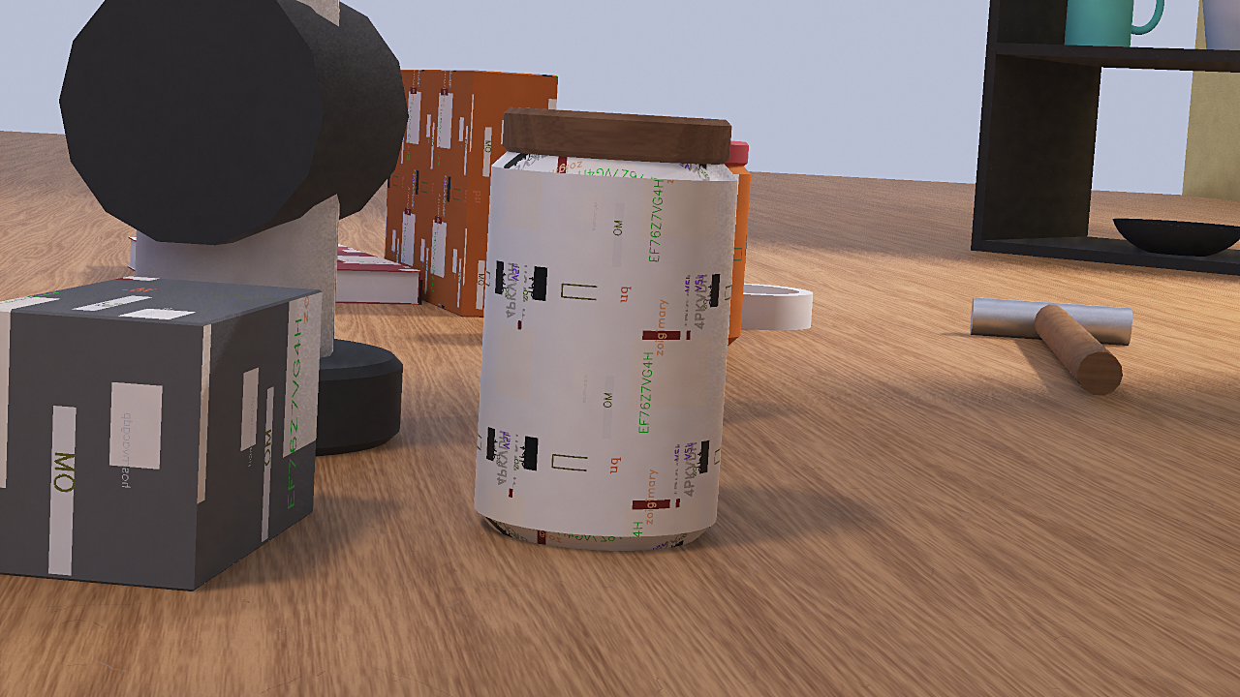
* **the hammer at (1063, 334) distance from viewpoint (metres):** 1.31
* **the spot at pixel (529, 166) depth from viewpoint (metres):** 0.68
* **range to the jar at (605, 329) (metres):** 0.68
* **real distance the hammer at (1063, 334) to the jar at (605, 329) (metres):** 0.69
